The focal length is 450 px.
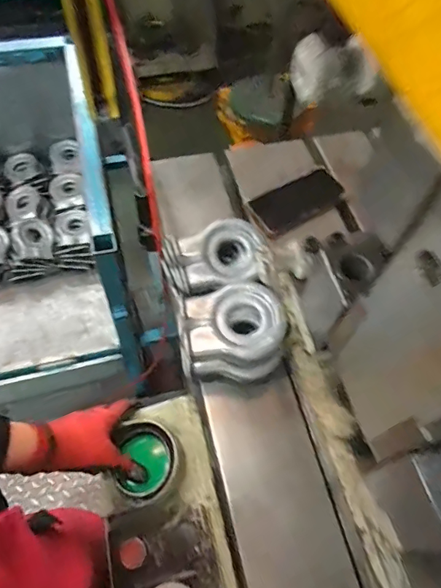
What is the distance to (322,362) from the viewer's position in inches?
21.49

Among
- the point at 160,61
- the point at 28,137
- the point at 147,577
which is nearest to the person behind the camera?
the point at 147,577

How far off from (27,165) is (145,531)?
3.105 feet

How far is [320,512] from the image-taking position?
507 mm

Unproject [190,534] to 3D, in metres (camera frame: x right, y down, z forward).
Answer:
(-0.033, 0.264, 0.521)

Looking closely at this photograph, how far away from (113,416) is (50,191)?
0.785 m

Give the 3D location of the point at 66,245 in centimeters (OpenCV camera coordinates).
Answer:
(-36.3, -11.5, 105.1)

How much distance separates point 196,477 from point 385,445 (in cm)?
21.4

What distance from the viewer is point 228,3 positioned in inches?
70.04

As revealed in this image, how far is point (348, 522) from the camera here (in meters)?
0.490

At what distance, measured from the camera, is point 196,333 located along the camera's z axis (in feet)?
1.719

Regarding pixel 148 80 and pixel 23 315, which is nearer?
pixel 23 315

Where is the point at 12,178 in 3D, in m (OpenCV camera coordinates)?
(-0.525, -0.291, 1.110)

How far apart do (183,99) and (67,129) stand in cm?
116.5

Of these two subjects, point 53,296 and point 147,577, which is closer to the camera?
point 147,577

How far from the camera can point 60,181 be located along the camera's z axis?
3.735ft

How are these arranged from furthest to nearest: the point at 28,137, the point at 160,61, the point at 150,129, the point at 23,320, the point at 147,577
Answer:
the point at 150,129 → the point at 160,61 → the point at 28,137 → the point at 23,320 → the point at 147,577

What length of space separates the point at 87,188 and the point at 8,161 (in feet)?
0.840

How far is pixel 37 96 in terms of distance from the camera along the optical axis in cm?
107.2

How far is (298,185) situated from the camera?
0.716 meters

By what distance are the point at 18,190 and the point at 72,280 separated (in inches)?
10.93

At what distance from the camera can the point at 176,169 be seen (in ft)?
2.431

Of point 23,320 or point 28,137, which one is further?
point 28,137
